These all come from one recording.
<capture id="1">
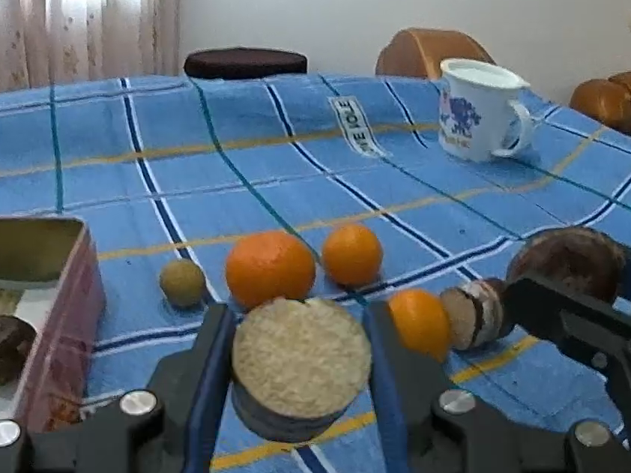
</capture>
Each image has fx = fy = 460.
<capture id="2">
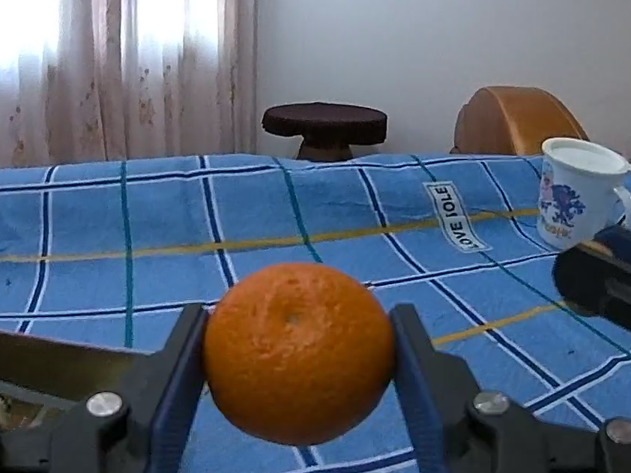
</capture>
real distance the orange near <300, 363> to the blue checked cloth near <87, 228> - 342mm
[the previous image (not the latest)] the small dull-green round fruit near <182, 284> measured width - 24mm
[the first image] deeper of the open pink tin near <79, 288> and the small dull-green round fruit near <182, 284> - The small dull-green round fruit
